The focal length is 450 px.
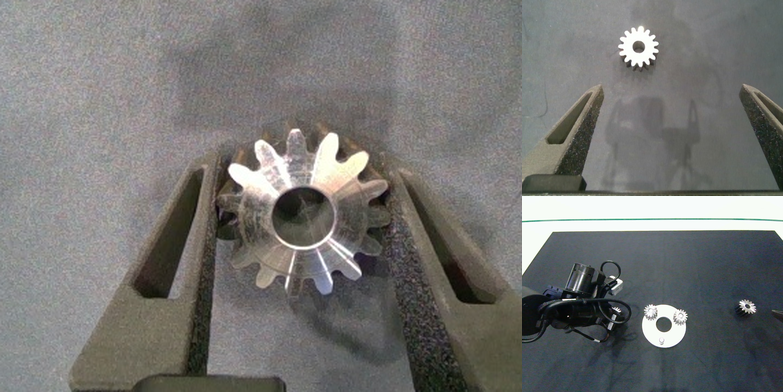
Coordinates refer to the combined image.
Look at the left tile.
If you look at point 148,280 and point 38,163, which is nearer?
point 148,280

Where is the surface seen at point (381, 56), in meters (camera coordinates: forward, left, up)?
(0.120, -0.033, 0.038)

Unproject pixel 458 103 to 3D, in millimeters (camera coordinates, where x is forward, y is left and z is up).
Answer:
(123, -55, 26)

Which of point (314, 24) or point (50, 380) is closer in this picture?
point (314, 24)

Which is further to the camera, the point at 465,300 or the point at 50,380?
the point at 50,380

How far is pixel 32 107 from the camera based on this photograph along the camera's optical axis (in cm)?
12.6

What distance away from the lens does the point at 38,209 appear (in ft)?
0.439

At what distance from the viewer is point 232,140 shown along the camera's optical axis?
0.415 feet

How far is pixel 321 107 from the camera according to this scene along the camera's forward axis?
124 millimetres

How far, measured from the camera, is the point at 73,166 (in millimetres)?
130

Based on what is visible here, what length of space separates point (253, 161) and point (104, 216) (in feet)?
0.170

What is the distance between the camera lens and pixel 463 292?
8.7 cm

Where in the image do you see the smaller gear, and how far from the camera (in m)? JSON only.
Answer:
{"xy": [302, 216], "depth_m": 0.113}

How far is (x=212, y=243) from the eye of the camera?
103 mm

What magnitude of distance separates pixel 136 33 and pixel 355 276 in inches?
3.43

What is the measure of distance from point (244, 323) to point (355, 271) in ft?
0.154

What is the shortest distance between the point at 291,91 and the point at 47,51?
69mm

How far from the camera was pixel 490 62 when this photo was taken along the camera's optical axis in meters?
0.120
